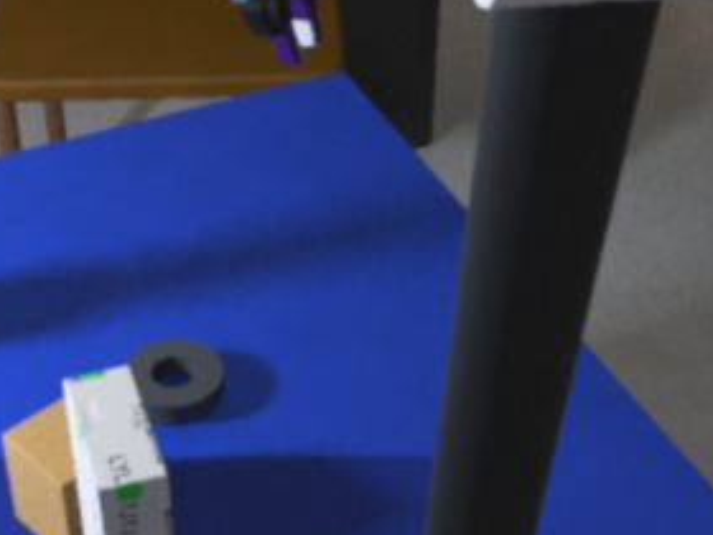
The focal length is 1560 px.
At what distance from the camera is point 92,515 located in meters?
0.851

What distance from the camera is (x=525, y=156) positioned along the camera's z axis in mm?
408

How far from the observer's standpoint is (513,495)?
0.524 meters

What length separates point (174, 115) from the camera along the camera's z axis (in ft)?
4.585

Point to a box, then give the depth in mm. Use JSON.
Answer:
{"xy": [128, 533], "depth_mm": 820}

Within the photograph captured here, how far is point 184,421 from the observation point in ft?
3.587

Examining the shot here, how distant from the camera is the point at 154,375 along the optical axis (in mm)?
1120

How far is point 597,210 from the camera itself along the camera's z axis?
16.79 inches
